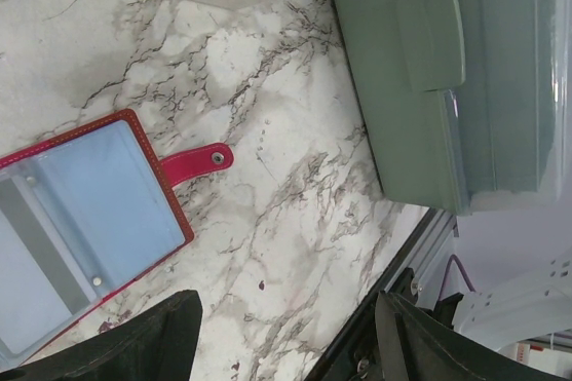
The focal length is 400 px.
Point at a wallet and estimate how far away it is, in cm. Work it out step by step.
Position in the image: (77, 214)
Endpoints: (19, 151), (120, 290)
Span in the image = sqrt((120 - 19)^2 + (290 - 151)^2) = 172 px
Real span ≈ 10.1 cm
Distance from the camera = focal length * real span / span in the image = 400 * 10.1 / 172 = 23.5 cm
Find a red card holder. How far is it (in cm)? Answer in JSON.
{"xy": [191, 163], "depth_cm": 30.1}
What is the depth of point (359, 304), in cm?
55.2
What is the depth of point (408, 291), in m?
0.652
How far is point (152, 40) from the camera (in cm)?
28.0
